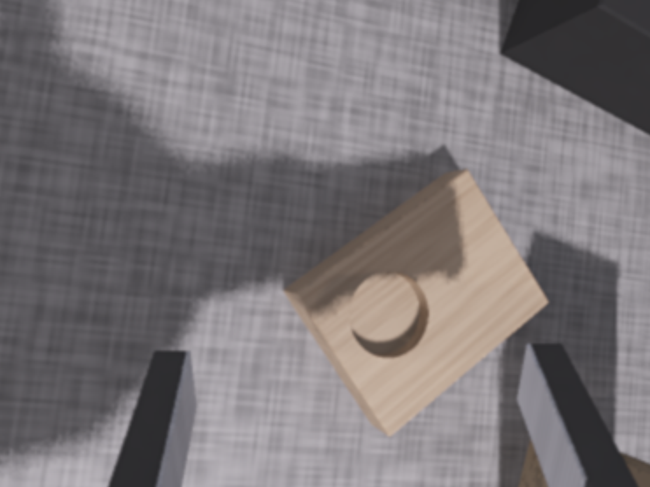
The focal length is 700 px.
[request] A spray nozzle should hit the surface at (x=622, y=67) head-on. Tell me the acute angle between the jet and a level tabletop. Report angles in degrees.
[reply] 0 degrees.
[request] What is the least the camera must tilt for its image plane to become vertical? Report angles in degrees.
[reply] 73 degrees.
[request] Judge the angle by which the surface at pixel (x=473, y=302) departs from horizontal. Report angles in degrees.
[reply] 0 degrees.
